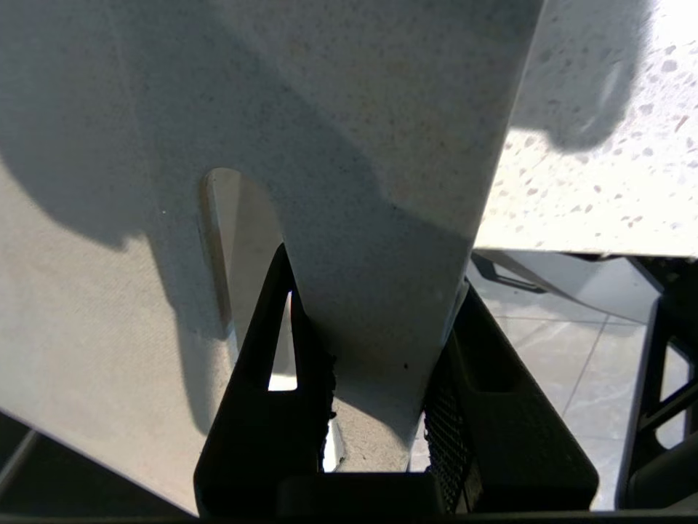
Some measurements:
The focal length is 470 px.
> Looking at this photo, would you say point (x=535, y=141) is nearer to the camera than point (x=645, y=402)?
yes
> Please compute the straight-line distance between point (x=574, y=73) and point (x=664, y=107).
28 millimeters
> How far back from the lens is point (x=664, y=107)?
147 millimeters
> depth of point (x=576, y=92)
152 millimeters
